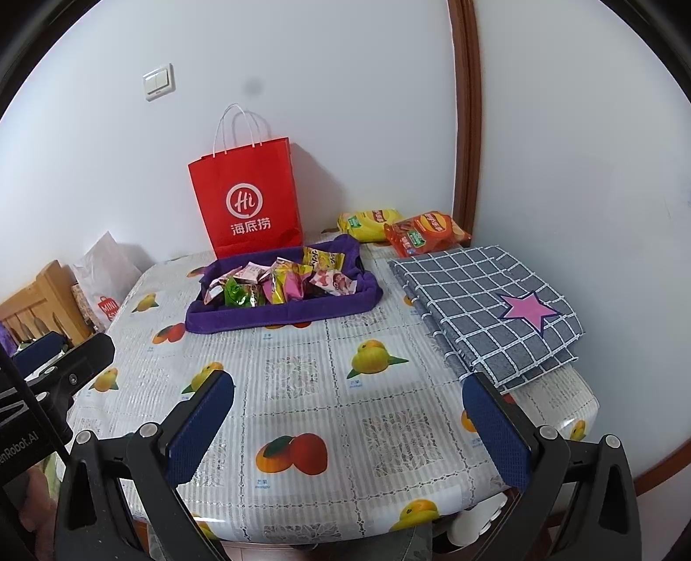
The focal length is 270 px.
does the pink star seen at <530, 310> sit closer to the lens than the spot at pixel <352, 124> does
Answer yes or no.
Yes
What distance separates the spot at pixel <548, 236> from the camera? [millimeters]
457
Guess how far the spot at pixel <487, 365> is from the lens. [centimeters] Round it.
30
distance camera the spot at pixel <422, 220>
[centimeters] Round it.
61
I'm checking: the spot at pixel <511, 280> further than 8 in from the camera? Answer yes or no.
Yes
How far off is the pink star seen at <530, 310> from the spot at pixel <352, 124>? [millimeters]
584
